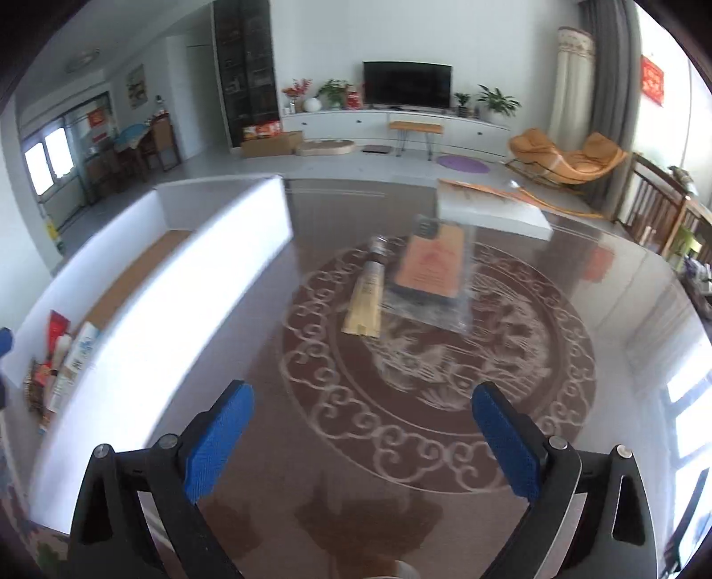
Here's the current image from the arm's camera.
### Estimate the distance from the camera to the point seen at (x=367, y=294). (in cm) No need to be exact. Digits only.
29

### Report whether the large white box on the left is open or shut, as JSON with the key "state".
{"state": "open"}

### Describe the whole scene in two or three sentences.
A two-fingered gripper with blue pads is held over a shiny brown table with a round ornamental pattern, on which sit a white box and a few packaged items. Behind it is a bright living room with a television on a long white cabinet, potted plants and a tan lounge chair.

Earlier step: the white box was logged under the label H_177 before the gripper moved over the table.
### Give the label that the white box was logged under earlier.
H_177

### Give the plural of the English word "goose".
Geese

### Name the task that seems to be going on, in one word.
Packing

